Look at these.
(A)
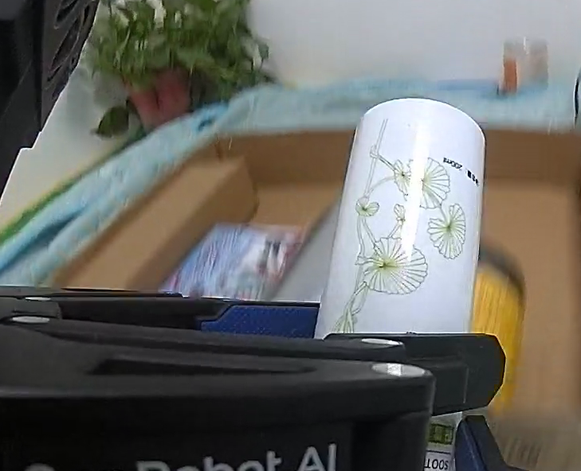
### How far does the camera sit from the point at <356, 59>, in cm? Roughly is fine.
About 98 centimeters

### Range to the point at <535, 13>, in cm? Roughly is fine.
About 77 centimeters

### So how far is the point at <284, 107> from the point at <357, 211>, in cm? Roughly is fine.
About 80 centimeters

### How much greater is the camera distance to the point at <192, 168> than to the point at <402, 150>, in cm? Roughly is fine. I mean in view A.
About 40 centimeters

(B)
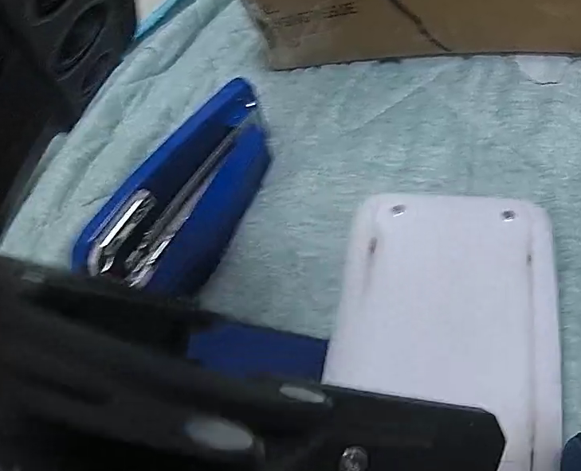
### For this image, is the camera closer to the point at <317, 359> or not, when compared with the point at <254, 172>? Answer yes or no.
Yes

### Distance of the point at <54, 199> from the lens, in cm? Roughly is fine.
About 37 centimeters

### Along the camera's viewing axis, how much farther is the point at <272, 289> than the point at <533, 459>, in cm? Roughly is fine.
About 9 centimeters

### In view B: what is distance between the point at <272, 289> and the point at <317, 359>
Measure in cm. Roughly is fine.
About 5 centimeters

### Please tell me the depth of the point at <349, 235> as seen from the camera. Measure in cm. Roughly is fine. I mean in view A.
About 12 centimeters

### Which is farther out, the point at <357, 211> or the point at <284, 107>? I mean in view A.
The point at <284, 107>

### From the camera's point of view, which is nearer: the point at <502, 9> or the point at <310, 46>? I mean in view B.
The point at <502, 9>

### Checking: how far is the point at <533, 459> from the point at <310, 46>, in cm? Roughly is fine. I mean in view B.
About 24 centimeters

